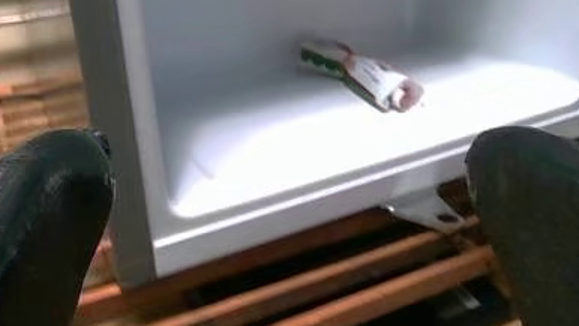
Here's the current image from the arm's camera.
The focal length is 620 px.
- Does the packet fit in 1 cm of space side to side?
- nope
